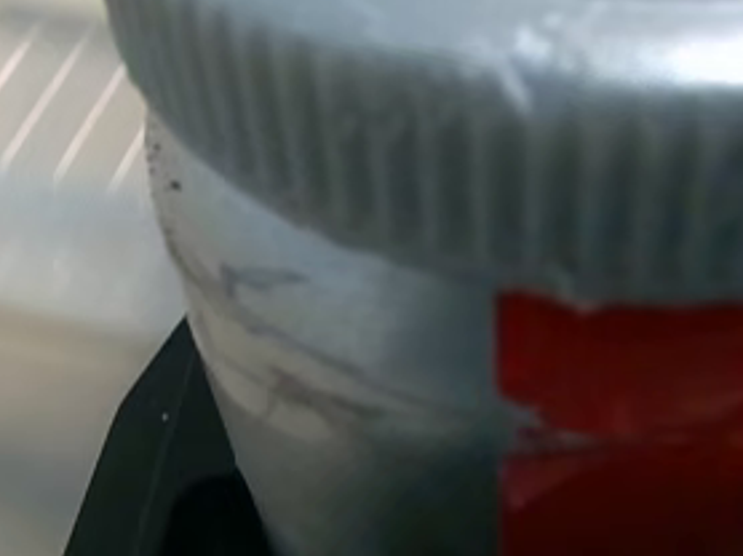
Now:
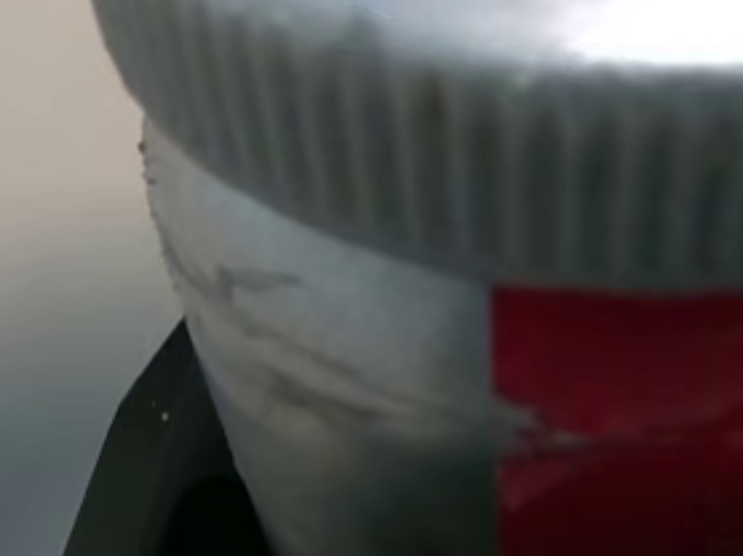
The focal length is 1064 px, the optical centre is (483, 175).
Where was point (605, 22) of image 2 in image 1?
moved
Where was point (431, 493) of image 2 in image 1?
on the gripper
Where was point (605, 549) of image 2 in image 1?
on the gripper
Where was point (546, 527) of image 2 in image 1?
on the gripper
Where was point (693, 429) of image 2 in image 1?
on the gripper
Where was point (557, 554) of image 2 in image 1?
on the gripper
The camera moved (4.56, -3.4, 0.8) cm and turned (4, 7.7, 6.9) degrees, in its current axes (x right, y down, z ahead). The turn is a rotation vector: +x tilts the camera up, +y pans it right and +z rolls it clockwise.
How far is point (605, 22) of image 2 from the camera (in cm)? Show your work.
Same point in image 1: it moved, so can't triangulate
Depth by eye ≈ 4.8 cm
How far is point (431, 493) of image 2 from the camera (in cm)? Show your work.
Same point in image 1: it moves with the camera, so can't triangulate
Depth by eye ≈ 6.4 cm
